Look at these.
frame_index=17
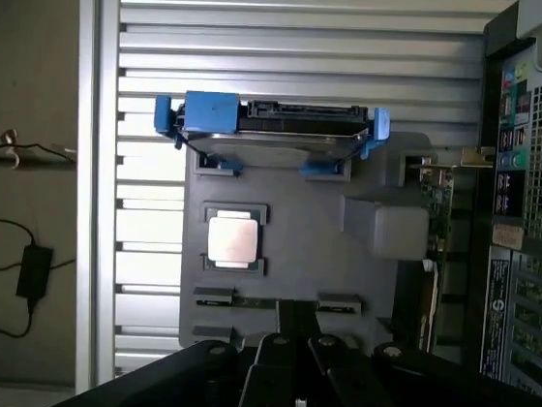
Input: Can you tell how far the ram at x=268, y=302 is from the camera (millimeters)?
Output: It's roughly 342 mm from the lens.
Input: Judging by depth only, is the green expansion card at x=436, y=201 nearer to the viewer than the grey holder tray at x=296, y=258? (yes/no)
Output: Yes.
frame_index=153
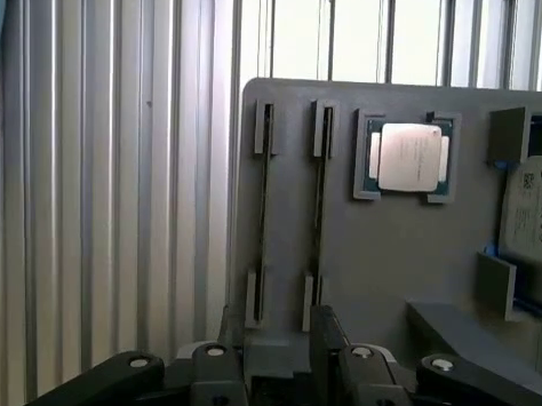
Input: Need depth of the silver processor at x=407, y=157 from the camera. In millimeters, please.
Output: The silver processor at x=407, y=157 sits about 287 mm away.
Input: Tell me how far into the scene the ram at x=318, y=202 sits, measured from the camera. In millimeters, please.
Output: 299 mm, roughly.
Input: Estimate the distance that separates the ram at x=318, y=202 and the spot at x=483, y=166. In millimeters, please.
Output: About 112 mm, straight-line.
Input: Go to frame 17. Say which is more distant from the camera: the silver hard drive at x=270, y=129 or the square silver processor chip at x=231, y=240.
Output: The square silver processor chip is deeper.
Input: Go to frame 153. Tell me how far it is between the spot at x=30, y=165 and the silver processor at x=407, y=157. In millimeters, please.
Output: It's about 254 mm.
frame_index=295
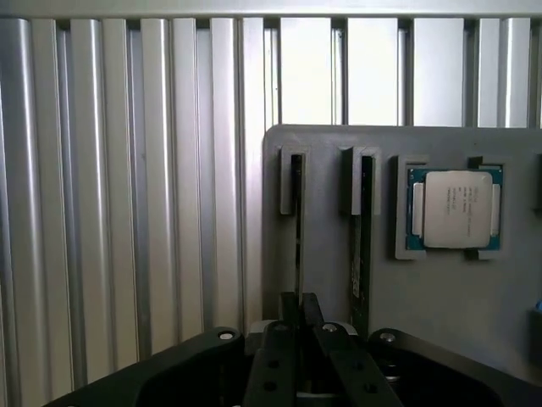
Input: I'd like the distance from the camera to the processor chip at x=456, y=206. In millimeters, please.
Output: About 178 mm from the camera.
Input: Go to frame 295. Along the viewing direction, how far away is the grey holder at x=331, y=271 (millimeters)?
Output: It's 191 mm away.
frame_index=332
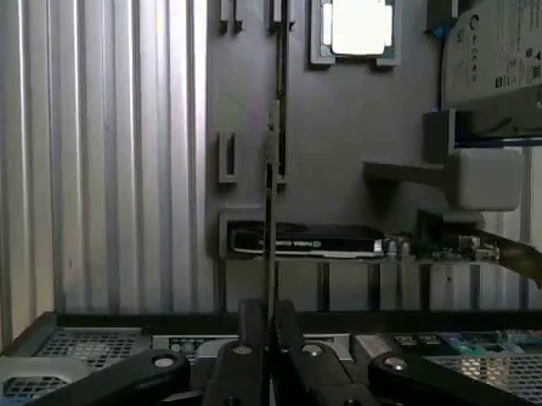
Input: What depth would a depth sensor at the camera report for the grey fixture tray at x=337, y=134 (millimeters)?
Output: Estimated at 350 mm.
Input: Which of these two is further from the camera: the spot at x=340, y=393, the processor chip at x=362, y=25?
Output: It's the processor chip at x=362, y=25.
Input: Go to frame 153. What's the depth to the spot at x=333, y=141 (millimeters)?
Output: 278 mm.
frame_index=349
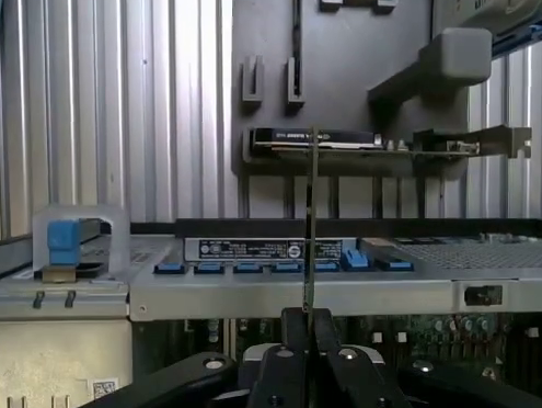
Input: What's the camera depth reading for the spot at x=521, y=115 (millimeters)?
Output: Maybe 387 mm.
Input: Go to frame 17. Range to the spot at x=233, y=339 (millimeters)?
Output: 345 mm, roughly.
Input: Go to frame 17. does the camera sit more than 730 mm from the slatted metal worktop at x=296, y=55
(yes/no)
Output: No.
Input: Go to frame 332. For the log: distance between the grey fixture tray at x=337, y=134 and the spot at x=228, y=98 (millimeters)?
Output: The distance is about 82 mm.
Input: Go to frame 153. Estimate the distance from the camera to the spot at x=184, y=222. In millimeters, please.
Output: 308 mm.
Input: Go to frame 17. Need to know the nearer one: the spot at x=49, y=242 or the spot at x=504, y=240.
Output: The spot at x=504, y=240 is closer to the camera.
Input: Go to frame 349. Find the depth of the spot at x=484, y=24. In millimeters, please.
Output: 289 mm or so.
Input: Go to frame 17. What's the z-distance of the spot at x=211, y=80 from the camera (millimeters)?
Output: It's about 346 mm away.
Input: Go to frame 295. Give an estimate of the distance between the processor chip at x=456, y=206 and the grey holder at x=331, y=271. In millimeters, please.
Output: That's roughly 75 mm.
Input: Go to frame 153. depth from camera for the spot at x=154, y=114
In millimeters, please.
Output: Estimated at 300 mm.
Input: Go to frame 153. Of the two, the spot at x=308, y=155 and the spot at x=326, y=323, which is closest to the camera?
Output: The spot at x=326, y=323, by the look of it.
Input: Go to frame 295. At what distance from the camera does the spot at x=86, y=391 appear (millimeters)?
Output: It's 73 mm away.
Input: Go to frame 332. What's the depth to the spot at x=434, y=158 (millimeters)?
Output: The camera is 344 mm from the spot at x=434, y=158.
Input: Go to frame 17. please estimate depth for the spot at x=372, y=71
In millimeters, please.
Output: Close to 343 mm.
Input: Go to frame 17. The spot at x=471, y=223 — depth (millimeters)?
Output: 343 mm, roughly.
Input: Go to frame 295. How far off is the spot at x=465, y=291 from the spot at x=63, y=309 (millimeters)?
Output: That's roughly 238 mm.
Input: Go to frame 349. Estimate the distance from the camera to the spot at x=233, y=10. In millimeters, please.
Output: The depth is 354 mm.
